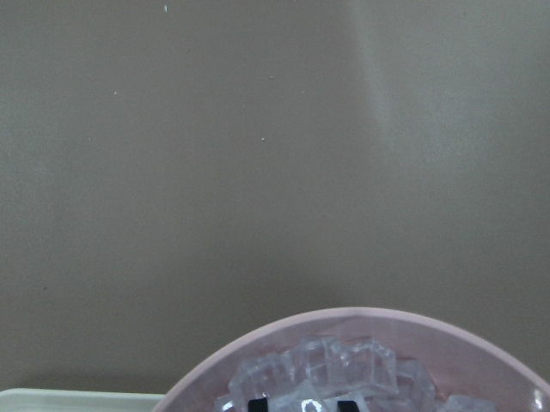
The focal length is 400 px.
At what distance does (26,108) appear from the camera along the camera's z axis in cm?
31.1

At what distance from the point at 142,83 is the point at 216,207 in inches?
4.93

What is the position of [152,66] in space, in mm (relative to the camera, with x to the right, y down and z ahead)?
(-100, -116, 327)

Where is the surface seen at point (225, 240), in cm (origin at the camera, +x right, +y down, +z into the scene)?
(-3.4, 2.2, 27.2)

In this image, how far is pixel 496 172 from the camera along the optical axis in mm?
291

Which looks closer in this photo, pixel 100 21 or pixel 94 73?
pixel 94 73

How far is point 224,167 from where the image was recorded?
0.958 feet

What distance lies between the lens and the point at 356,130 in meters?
0.304

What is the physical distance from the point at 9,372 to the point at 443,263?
28.0 centimetres

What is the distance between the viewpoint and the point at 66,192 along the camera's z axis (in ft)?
0.933

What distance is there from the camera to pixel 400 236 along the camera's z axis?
273mm

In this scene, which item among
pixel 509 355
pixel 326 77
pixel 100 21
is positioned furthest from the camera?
pixel 100 21

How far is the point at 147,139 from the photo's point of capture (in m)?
0.301

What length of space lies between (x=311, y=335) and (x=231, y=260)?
0.106 meters

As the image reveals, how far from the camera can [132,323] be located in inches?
9.89

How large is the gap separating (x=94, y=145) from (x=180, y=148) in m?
0.065

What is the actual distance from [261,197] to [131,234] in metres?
0.093

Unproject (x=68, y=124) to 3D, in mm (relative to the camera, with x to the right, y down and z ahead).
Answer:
(-159, -65, 306)

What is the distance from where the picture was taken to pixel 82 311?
0.833 ft

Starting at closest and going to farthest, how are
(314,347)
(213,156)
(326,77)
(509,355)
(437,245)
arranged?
1. (314,347)
2. (509,355)
3. (437,245)
4. (213,156)
5. (326,77)

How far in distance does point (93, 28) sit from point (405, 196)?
0.294 m

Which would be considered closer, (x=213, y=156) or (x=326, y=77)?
(x=213, y=156)

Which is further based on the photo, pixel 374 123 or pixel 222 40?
pixel 222 40
